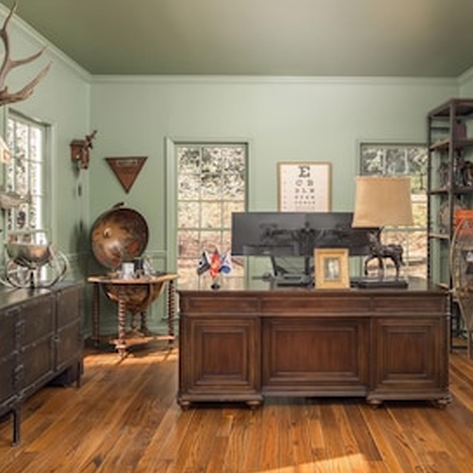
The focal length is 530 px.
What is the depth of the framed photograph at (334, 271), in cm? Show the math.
Endpoints: (331, 248), (331, 289)
Physical span ≈ 28.6 cm
Span in the image = 289 - 248 = 41 px
Depth = focal length × physical span / span in the image = 530 × 28.6 / 41 = 369.7 cm
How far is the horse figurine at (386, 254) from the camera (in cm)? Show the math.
Endpoints: (380, 229), (380, 271)
Physical span ≈ 30.4 cm
Span in the image = 271 - 229 = 42 px
Depth = focal length × physical span / span in the image = 530 × 30.4 / 42 = 383.6 cm
